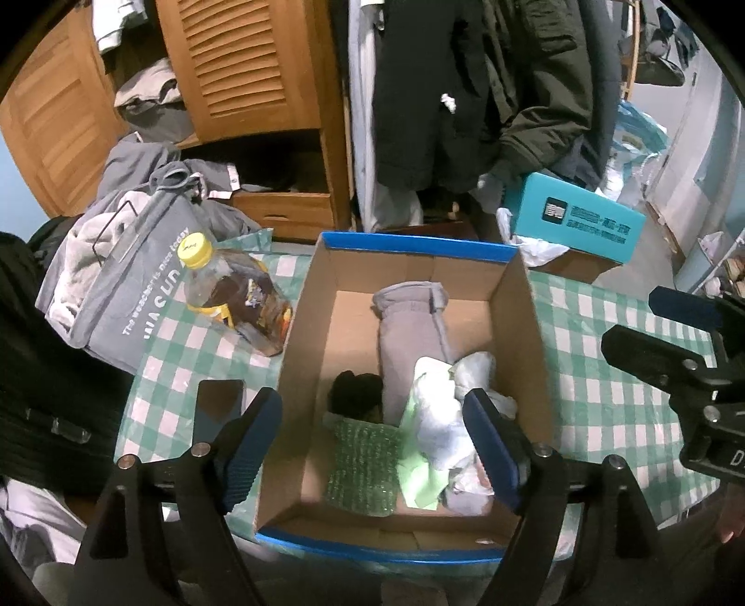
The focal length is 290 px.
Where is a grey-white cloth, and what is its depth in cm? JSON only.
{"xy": [409, 308], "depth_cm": 30.6}
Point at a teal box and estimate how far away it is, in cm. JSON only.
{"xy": [554, 211], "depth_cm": 44.4}
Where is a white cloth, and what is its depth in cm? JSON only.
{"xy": [384, 207], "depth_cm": 71.6}
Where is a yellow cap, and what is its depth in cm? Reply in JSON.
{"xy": [195, 249], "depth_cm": 20.1}
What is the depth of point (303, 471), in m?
0.273
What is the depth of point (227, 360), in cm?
35.6
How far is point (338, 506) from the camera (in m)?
0.248
